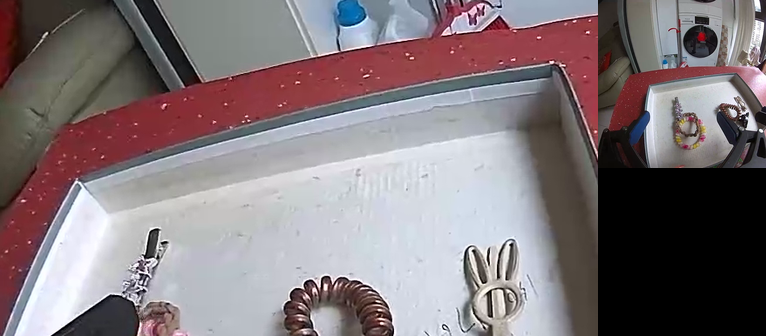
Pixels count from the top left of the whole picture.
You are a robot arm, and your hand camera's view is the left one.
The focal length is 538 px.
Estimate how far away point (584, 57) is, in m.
0.286
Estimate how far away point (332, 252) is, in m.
0.245
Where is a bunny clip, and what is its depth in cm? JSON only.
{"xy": [493, 295], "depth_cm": 20.1}
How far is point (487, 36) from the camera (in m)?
0.328
